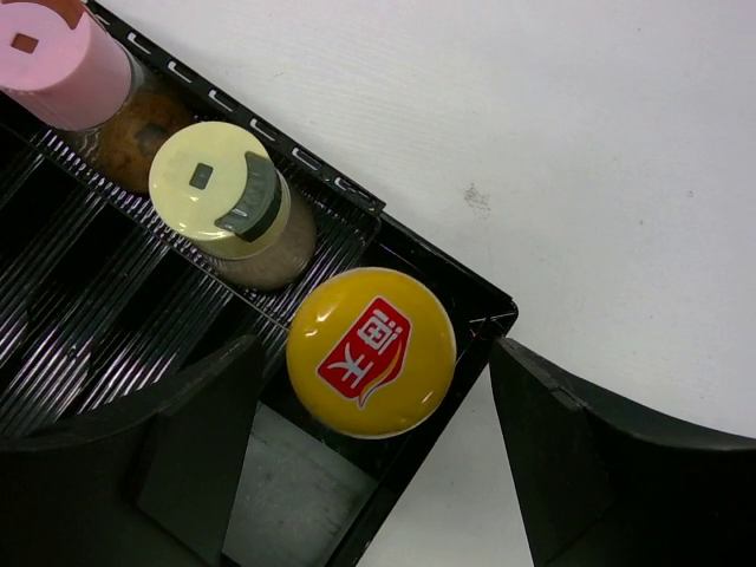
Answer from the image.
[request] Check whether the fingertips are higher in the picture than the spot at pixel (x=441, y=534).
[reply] yes
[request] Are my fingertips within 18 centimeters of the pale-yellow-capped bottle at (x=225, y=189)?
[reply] yes
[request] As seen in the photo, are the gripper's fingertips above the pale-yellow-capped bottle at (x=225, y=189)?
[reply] no
